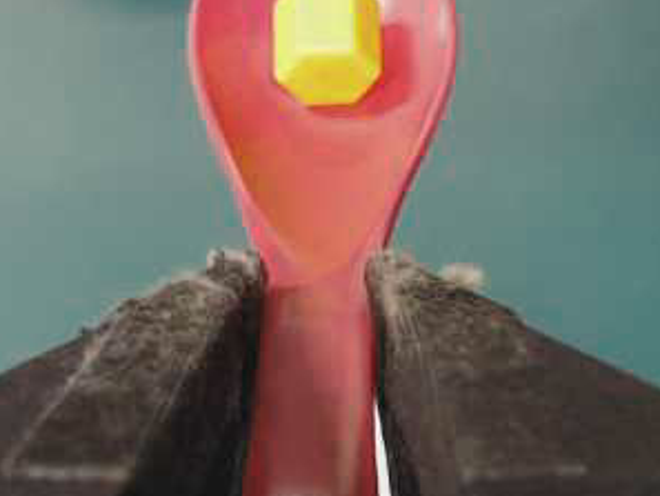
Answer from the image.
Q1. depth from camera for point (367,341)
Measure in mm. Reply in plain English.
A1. Point (367,341) sits about 140 mm away.

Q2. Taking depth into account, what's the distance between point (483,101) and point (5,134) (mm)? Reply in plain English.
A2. Approximately 179 mm.

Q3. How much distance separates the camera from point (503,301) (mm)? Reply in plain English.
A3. Roughly 485 mm from the viewpoint.

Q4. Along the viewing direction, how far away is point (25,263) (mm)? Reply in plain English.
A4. The depth is 502 mm.

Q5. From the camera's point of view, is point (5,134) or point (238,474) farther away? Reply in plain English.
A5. point (5,134)

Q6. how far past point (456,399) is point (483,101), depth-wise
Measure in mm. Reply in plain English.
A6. Looks like 441 mm.

